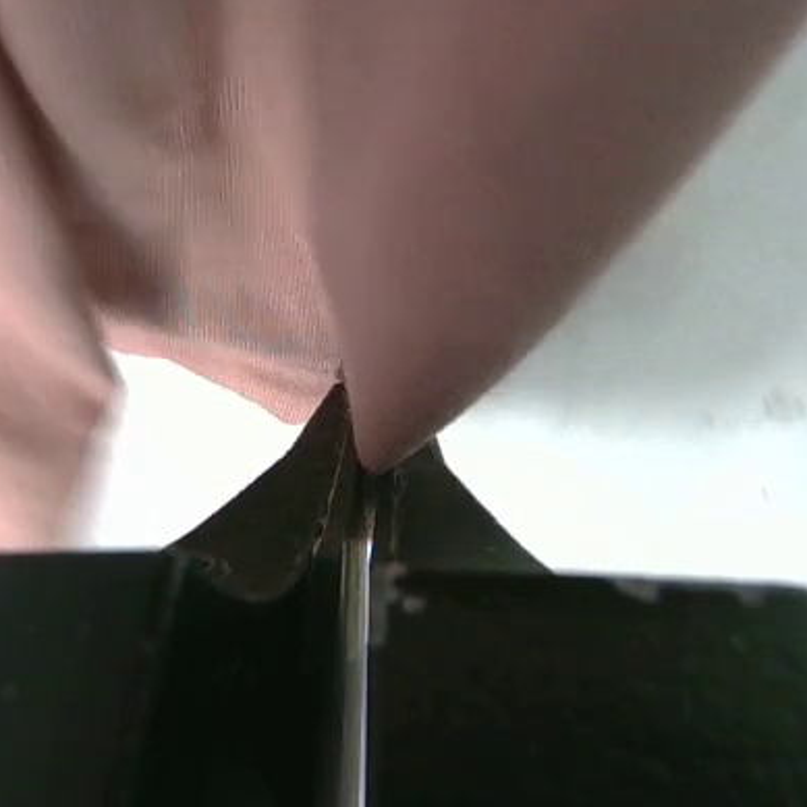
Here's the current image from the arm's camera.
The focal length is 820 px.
**Is the gripper lined up with the pink cloth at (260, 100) to within 42 mm?**
No

